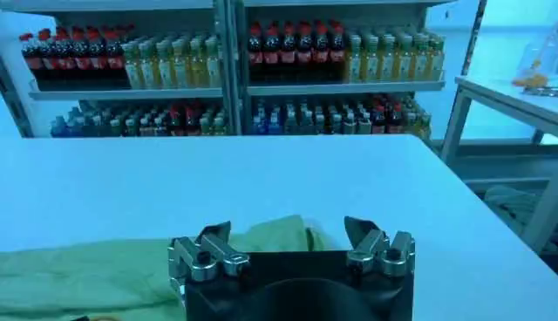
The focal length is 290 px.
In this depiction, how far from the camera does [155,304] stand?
0.32 meters

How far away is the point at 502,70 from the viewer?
6.628ft

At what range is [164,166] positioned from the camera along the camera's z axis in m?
0.56

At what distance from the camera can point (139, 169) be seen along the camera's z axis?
21.63 inches

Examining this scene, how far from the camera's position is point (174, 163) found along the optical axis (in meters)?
0.56

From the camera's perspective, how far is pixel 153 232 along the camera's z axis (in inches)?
16.97

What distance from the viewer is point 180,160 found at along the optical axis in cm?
57.7
